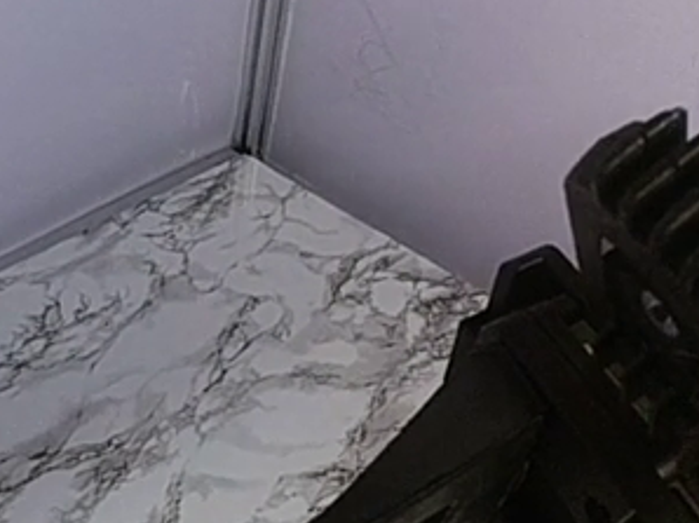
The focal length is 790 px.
> Am I right that the spot at pixel [3, 29] is closer to the camera than the spot at pixel [362, 83], or not? (Y/N)
Y
> Which is closer to where the photo was taken from, the spot at pixel [568, 395] or the spot at pixel [130, 247]?
spot at pixel [568, 395]
> Depth of the spot at pixel [118, 205] from the viewer? (in mm) Leave out the unit.
785
> How far away from the viewer does the spot at pixel [188, 228] sit? (in mm) Leave out the unit.
778
> Next, the distance between the spot at pixel [188, 228] and the spot at pixel [362, 83]. (in mm) Leave out the unit.
245
> Depth of the spot at pixel [543, 277] from the viewer? (in mm) Leave out the unit.
175
